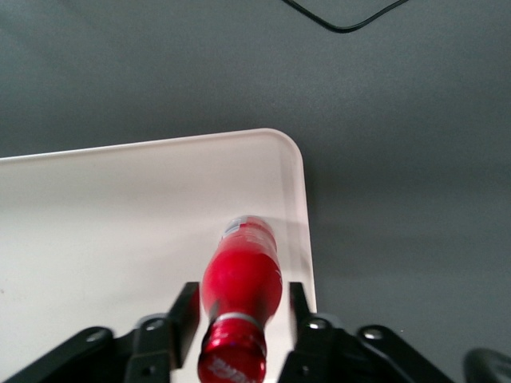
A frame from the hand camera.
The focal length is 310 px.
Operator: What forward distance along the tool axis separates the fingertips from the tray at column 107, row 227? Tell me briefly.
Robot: 0.136 meters in the pointing direction.
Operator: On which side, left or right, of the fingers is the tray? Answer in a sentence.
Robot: Pretty sure it's left.
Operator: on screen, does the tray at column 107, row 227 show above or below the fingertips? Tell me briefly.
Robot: In the 2D image, the tray at column 107, row 227 is above the fingertips.
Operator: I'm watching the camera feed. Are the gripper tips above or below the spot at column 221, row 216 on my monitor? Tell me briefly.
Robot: In the shot, the gripper tips are below the spot at column 221, row 216.
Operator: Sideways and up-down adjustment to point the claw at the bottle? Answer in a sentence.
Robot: Move 0.001 meters to the right and 0.008 meters up.
